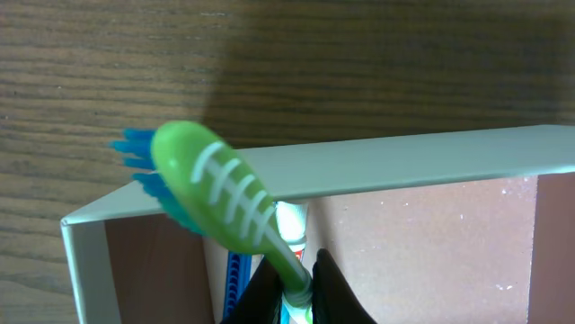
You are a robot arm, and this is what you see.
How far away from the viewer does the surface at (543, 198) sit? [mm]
roughly 159 mm

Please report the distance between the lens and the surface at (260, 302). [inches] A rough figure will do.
roughly 3 in

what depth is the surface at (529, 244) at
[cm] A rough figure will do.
roughly 17 cm

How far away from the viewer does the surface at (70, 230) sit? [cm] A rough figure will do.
roughly 6 cm

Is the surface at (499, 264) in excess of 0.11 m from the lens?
yes

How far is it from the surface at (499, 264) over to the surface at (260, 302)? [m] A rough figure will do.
roughly 0.17 m

